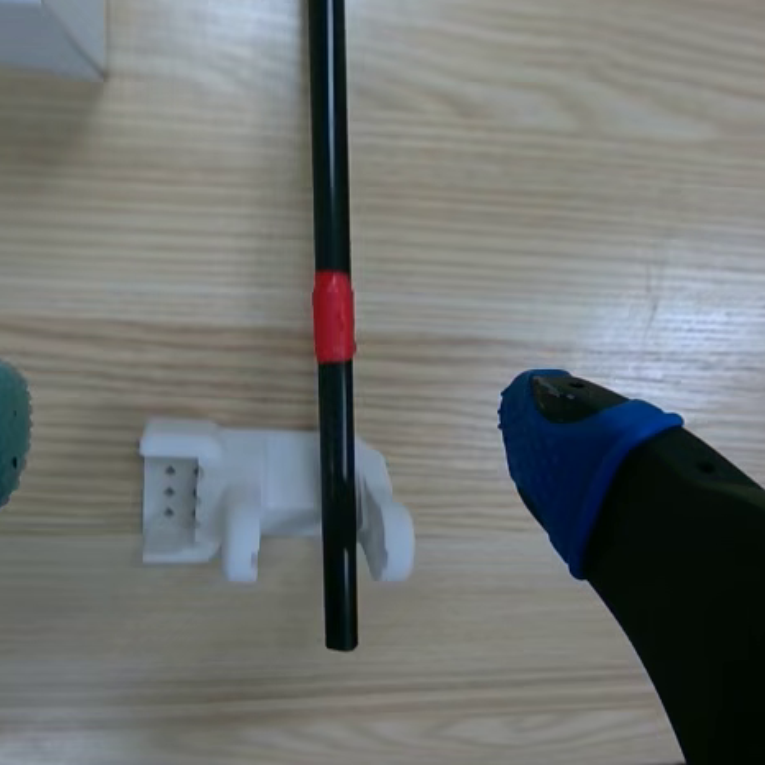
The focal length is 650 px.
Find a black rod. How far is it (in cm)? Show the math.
Position in the image: (329, 174)
Opposite edges: (314, 314), (354, 313)
Size in pixels = √((354 - 314)² + (314 - 313)²) = 40 px
True size ≈ 1.3 cm
Distance from the camera = focal length · true size / size in pixels = 650 · 1.3 / 40 = 21.1 cm
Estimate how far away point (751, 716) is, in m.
0.067
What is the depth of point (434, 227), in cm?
23.3
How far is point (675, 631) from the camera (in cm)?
7.9
